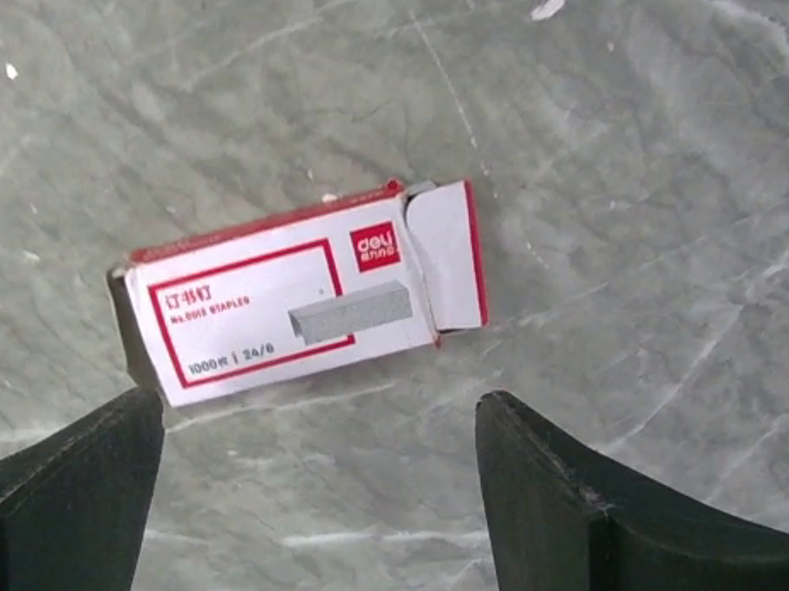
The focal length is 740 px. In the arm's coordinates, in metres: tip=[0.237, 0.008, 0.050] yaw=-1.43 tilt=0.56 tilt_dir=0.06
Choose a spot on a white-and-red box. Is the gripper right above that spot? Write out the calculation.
White-and-red box: pixel (299, 293)
Spot straight below the gripper: (316, 357)
Error right in the picture ≈ -0.004 m
Error up in the picture ≈ 0.016 m
Picture right, in the arm's axes = (cos(yaw), sin(yaw)) = (cos(-1.43), sin(-1.43)) = (0.140, -0.990)
Picture up, in the arm's axes = (-sin(yaw), cos(yaw)) = (0.990, 0.140)
Move = error right · picture right + error up · picture up = -0.004 · (0.140, -0.990) + 0.016 · (0.990, 0.140) = (0.015, 0.006) m
Target = tip + move = (0.237, 0.008) + (0.015, 0.006) = (0.252, 0.014) m
Length of the move = √(0.015² + 0.006²) = 0.016 m
Lined up (within 0.02 m)? 0.016 < 0.02, so yes
